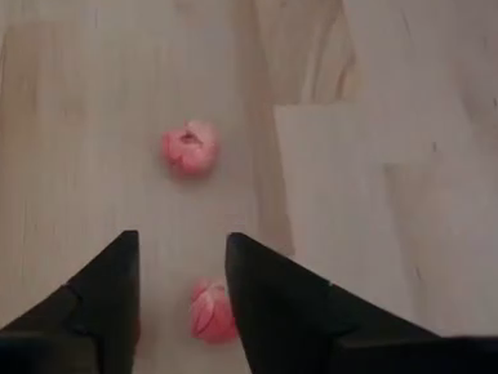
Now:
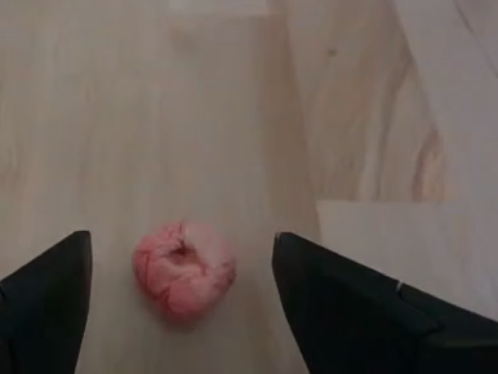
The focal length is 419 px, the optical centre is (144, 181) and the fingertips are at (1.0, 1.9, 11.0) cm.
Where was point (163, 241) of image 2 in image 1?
[176, 131]
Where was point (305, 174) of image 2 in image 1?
[266, 90]
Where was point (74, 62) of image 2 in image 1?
[108, 27]
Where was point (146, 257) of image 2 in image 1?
[167, 140]
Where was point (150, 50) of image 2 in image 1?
[159, 15]
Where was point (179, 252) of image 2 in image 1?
[186, 136]
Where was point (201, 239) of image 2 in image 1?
[199, 128]
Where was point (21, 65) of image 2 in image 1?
[73, 32]
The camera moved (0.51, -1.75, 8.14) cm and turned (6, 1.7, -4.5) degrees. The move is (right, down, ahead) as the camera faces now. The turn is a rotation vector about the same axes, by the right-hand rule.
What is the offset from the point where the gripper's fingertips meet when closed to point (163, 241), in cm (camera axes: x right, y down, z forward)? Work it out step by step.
Same point in image 1: (176, 131)
Lens distortion: small
With the camera's turn undone = (176, 131) rotated by (-6, -1.7, 4.5) degrees = (165, 177)
Disparity in y = 177 - 241 = -64 px
Pixels from centre = 177 - 181 = -4 px
Depth = (focal length * move down - pixels from centre * move ahead) / disparity = (419 * (-1.75) - (-4) * 8.14) / (-64) = (-733.25 - (-32.56)) / (-64) = -700.69 / (-64) = 10.9 cm
Right of the camera = (x - centre x) * depth / focal length = (163 - 144) * 10.9 / 419 = 0.5 cm
Down from the camera = (y - centre y) * depth / focal length = (241 - 181) * 10.9 / 419 = 1.6 cm
Offset = (right, down, depth) - fingertips = (0.5, 1.6, 10.9) - (1.0, 1.9, 11.0) = (-0.5, -0.3, -0.1) cm
Would the fingertips close on that exact spot? yes
